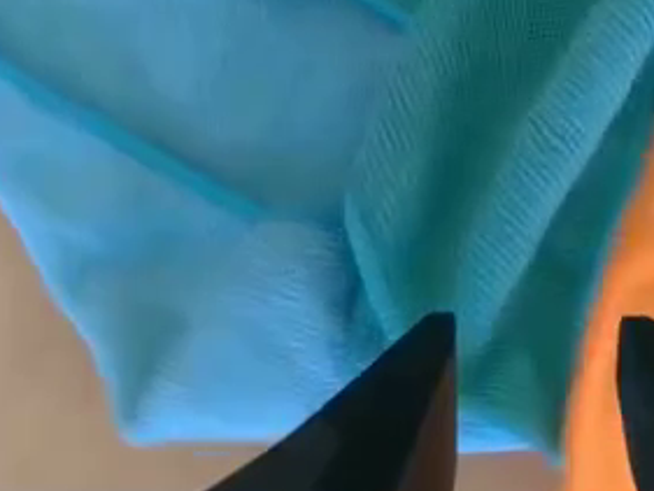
- nearest pick (the point at (629,368), the point at (529,389)): the point at (629,368)
- distance from camera to the point at (531,98): 6.2 inches
- closer to viewer the point at (54,275) vs the point at (478,282): the point at (478,282)
- the point at (461,250) depth: 6.3 inches
- sensor-to-point at (278,352) distance: 6.9 inches
- Euclidean distance the point at (278,352) to the point at (629,368): 3.7 inches
